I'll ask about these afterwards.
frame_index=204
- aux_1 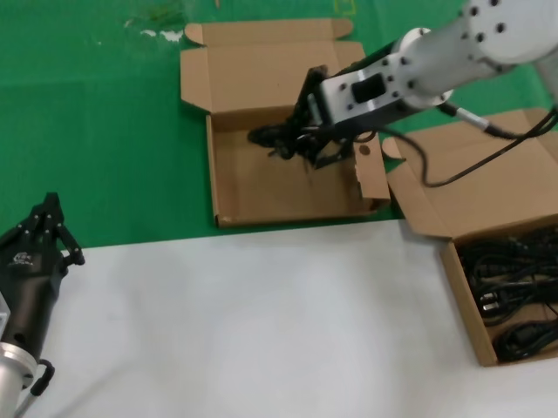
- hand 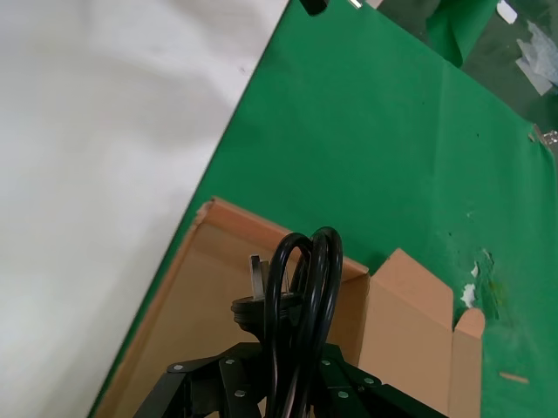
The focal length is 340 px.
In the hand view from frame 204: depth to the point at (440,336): 16 inches
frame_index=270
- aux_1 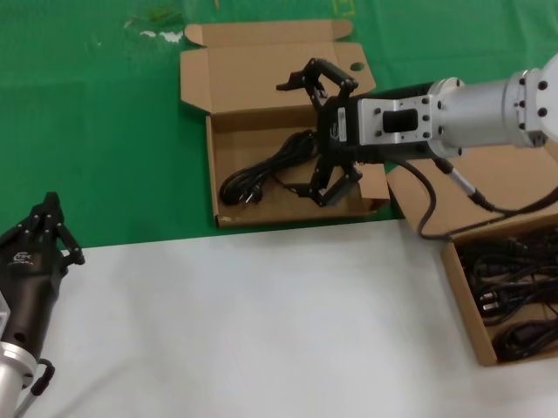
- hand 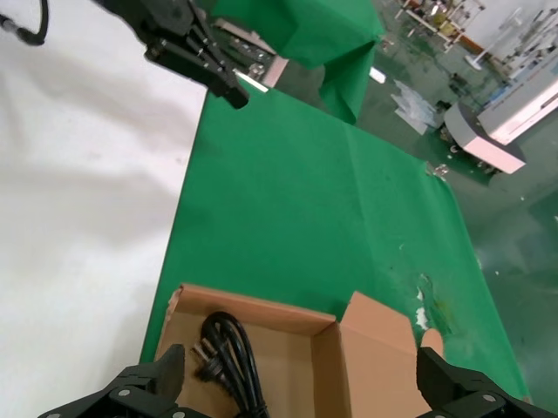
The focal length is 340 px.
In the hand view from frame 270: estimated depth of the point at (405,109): 125 inches
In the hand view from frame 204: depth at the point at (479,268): 19 inches
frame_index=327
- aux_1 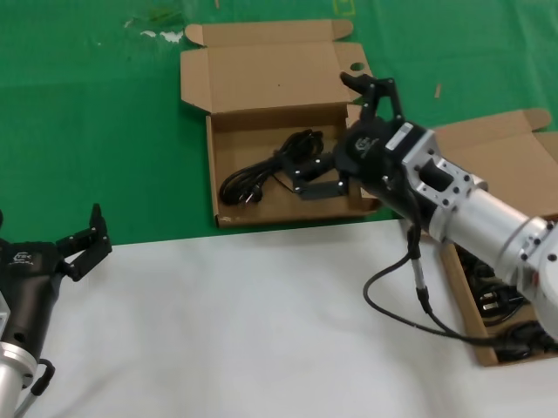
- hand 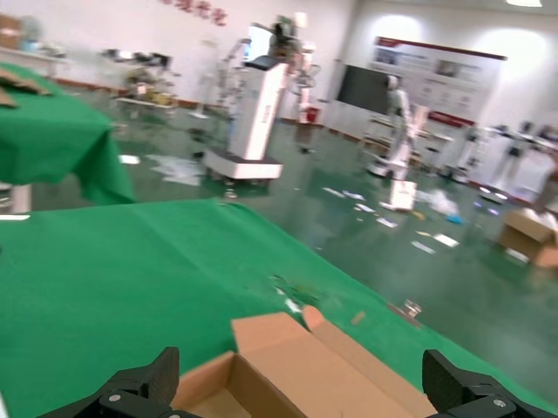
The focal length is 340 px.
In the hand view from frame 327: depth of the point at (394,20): 247 inches
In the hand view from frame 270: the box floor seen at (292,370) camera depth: 15 inches
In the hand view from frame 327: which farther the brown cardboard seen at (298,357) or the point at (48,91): the point at (48,91)
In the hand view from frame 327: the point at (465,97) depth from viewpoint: 228 inches
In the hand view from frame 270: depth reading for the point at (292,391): 14 inches
